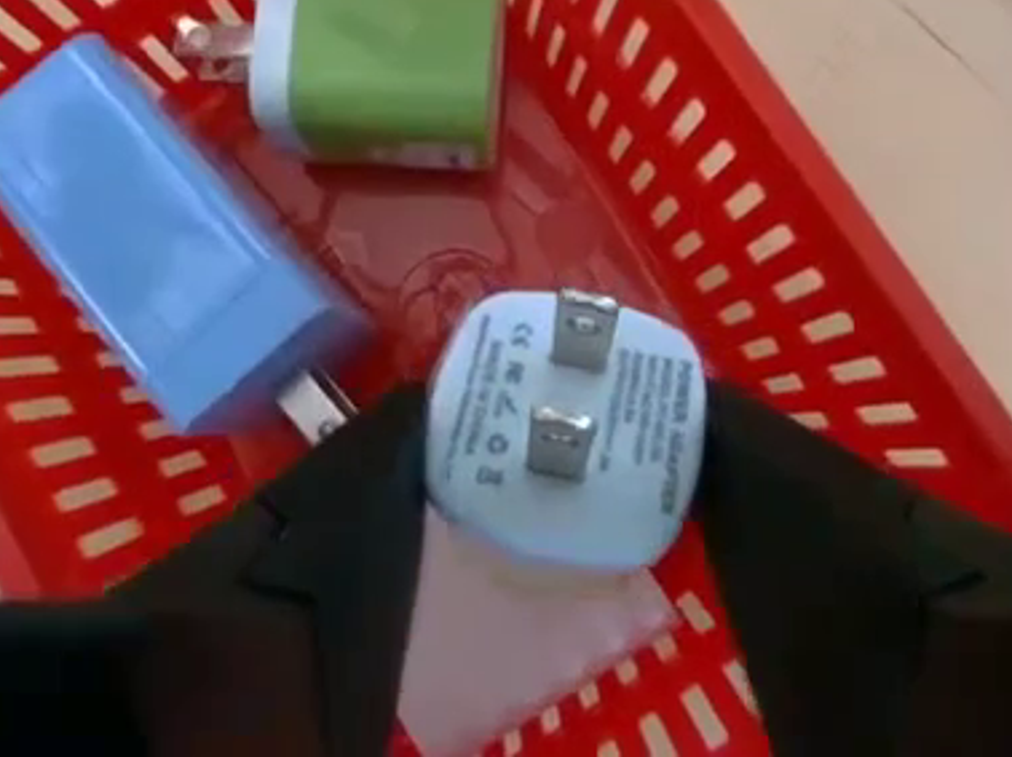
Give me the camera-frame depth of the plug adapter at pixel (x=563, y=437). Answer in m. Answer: 0.098 metres
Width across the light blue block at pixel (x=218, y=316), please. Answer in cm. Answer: 2.6 centimetres
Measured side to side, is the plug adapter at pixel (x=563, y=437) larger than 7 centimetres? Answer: no
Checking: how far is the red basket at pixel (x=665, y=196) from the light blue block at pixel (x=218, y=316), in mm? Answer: 73 millimetres
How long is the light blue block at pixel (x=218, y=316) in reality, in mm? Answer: 58 millimetres
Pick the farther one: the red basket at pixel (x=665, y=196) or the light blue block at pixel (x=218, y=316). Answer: the red basket
